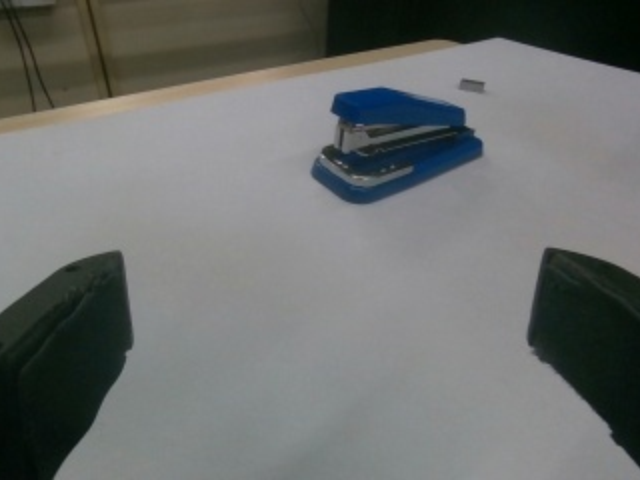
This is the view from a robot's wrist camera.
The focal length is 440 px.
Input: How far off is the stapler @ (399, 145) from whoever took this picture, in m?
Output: 0.298m
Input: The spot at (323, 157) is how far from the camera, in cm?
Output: 29.7cm
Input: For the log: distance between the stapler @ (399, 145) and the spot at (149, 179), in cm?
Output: 17.2cm
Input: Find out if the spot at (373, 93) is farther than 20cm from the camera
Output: Yes
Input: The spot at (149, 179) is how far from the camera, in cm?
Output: 29.1cm
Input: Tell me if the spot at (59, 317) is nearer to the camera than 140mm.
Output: Yes
